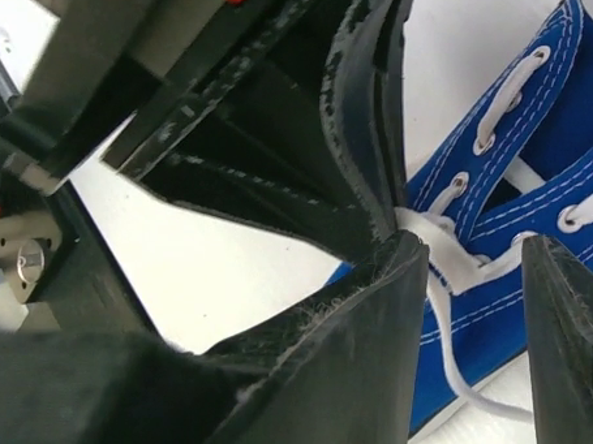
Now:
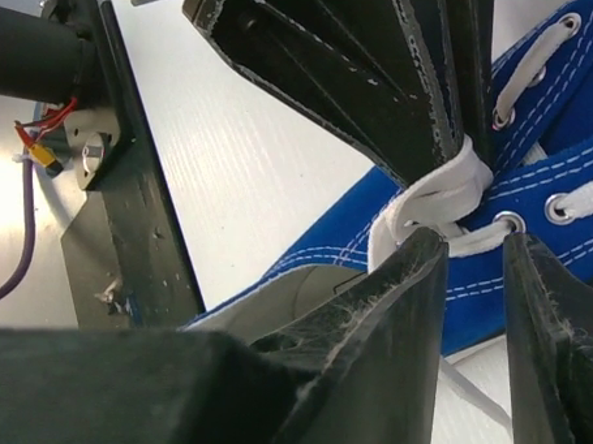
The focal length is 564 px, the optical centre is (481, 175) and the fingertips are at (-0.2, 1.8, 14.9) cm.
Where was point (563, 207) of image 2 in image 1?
[573, 218]
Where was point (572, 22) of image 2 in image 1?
[543, 53]
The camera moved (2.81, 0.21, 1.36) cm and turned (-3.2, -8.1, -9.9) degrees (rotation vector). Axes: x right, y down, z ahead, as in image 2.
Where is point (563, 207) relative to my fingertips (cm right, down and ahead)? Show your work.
Match in image 1: (573, 218)
Lens distortion: small
With the camera's turn undone = (573, 218) rotated by (3.2, 8.1, 9.9) degrees = (650, 210)
Disparity in x = 650 − 563 = 87 px
Pixels from centre = 650 − 481 = 169 px
Depth = (focal length × move right − pixels from centre × move ahead) ÷ disparity = (564 × 2.81 − 169 × 1.36) ÷ 87 = (1584.84 − 229.84) ÷ 87 = 1355 ÷ 87 = 15.6 cm
Right of the camera = (x − centre x) × depth ÷ focal length = (563 − 481) × 15.6 ÷ 564 = 2.3 cm
Down from the camera = (y − centre y) × depth ÷ focal length = (207 − 175) × 15.6 ÷ 564 = 0.9 cm
Offset = (right, down, depth) − fingertips = (2.3, 0.9, 15.6) − (-0.2, 1.8, 14.9) = (2.5, -0.9, 0.7) cm
Would closing now pinch that exact spot? maybe
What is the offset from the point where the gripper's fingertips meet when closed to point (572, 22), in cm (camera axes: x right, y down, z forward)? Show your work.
Match in image 1: (543, 53)
Lens distortion: small
With the camera's turn undone = (543, 53) rotated by (3.2, 8.1, 9.9) degrees = (651, 36)
Disparity in x = 651 − 572 = 79 px
Pixels from centre = 651 − 481 = 170 px
Depth = (focal length × move right − pixels from centre × move ahead) ÷ disparity = (564 × 2.81 − 170 × 1.36) ÷ 79 = (1584.84 − 231.2) ÷ 79 = 1353.64 ÷ 79 = 17.1 cm
Right of the camera = (x − centre x) × depth ÷ focal length = (572 − 481) × 17.1 ÷ 564 = 2.8 cm
Down from the camera = (y − centre y) × depth ÷ focal length = (22 − 175) × 17.1 ÷ 564 = -4.6 cm
Offset = (right, down, depth) − fingertips = (2.8, -4.6, 17.1) − (-0.2, 1.8, 14.9) = (3.0, -6.4, 2.2) cm
Would closing now pinch that exact spot? no
